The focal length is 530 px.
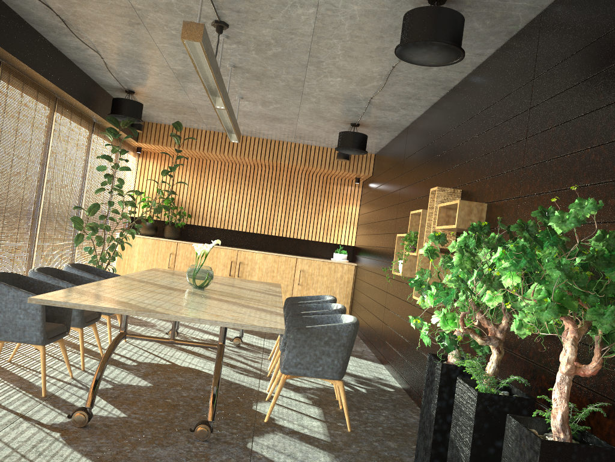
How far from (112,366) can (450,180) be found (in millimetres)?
4064

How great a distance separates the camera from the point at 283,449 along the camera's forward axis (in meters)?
4.02

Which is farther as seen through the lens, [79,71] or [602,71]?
[79,71]

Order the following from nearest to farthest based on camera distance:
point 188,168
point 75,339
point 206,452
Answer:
point 206,452 → point 75,339 → point 188,168

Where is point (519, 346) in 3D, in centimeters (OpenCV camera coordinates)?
(143, 78, 360)

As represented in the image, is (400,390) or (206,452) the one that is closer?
(206,452)

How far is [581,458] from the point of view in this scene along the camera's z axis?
2.20 meters

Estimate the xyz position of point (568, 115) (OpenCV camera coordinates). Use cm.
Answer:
(165, -73, 336)

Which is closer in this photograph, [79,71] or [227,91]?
[227,91]

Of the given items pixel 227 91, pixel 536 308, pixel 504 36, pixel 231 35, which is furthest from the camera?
pixel 227 91

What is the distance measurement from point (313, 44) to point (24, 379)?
4135mm

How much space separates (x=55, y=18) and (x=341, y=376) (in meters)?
4.55

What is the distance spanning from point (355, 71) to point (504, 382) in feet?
12.5

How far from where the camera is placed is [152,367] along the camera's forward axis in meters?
5.79

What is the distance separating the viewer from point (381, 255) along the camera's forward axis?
8.67 metres

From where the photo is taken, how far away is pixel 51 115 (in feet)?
23.2

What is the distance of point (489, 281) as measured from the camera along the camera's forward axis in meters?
2.30

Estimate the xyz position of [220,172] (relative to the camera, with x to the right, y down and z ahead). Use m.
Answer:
(-1.93, -1.29, 11.74)

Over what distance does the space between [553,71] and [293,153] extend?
25.9ft

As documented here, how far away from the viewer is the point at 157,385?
204 inches

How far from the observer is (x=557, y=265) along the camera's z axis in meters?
2.21

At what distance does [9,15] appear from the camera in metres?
5.31

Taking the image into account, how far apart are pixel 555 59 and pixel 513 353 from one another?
6.66 feet
